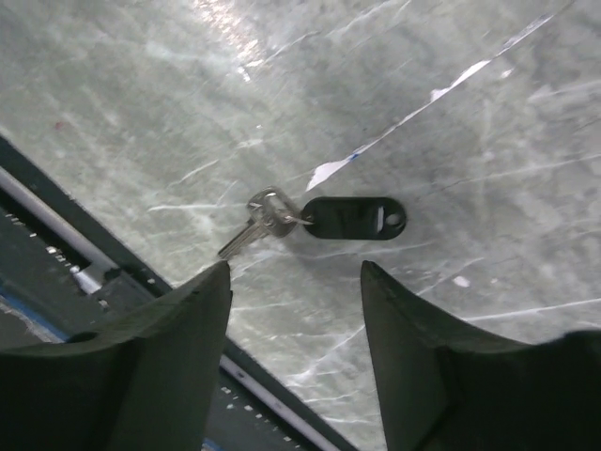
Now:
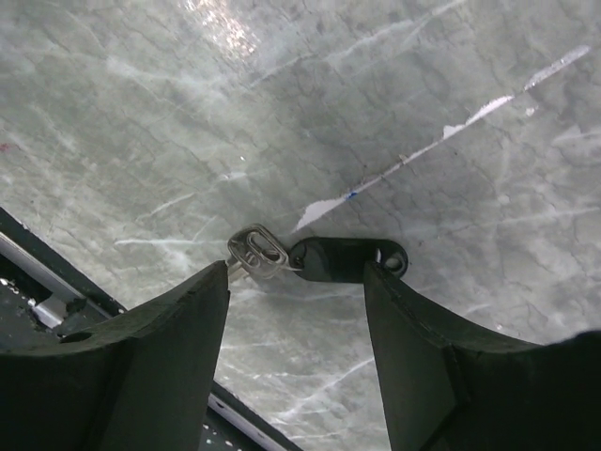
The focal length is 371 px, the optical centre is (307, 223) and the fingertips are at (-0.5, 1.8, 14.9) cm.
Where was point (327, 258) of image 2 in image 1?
[334, 217]
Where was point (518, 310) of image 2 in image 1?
[510, 263]
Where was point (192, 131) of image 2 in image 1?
[217, 103]
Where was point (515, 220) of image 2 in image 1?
[500, 174]
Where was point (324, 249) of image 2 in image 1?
[331, 209]
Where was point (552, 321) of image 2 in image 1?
[543, 273]
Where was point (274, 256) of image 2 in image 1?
[287, 217]
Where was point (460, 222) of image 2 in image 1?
[451, 178]
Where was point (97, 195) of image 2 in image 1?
[134, 166]
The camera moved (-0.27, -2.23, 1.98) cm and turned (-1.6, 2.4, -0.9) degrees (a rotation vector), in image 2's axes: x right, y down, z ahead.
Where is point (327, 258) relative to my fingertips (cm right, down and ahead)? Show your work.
Match in image 1: (334, 217)
Lens distortion: small
Without the rotation = (334, 217) rotated by (1.6, -2.4, 0.9) degrees = (319, 207)
Disparity in y = 207 - 258 = -51 px
Pixels from centre = 207 - 223 = -16 px
Depth = (focal length * move down - pixels from centre * move ahead) / disparity = (371 * (-2.23) - (-16) * 1.98) / (-51) = (-827.33 - (-31.68)) / (-51) = -795.65 / (-51) = 15.6 cm
Right of the camera = (x - centre x) * depth / focal length = (327 - 307) * 15.6 / 371 = 0.8 cm
Down from the camera = (y - centre y) * depth / focal length = (258 - 223) * 15.6 / 371 = 1.5 cm
From the fingertips = (right, down, depth) - fingertips = (0.8, 1.5, 15.6) - (-0.5, 1.8, 14.9) = (1.3, -0.3, 0.7) cm
If I closed now, would that point be between the fingertips? maybe
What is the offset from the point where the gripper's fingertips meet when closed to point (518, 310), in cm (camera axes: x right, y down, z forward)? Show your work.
Match in image 1: (510, 263)
Lens distortion: small
Without the rotation = (510, 263) rotated by (1.6, -2.4, 0.9) degrees = (489, 255)
Disparity in y = 255 - 310 = -55 px
Pixels from centre = 255 - 223 = 32 px
Depth = (focal length * move down - pixels from centre * move ahead) / disparity = (371 * (-2.23) - 32 * 1.98) / (-55) = (-827.33 - 63.36) / (-55) = -890.69 / (-55) = 16.2 cm
Right of the camera ~ 9.4 cm
Down from the camera ~ 3.8 cm
From the fingertips = (right, down, depth) - fingertips = (9.4, 3.8, 16.2) - (-0.5, 1.8, 14.9) = (9.9, 2.0, 1.3) cm
If I closed now, would that point be between the fingertips? no
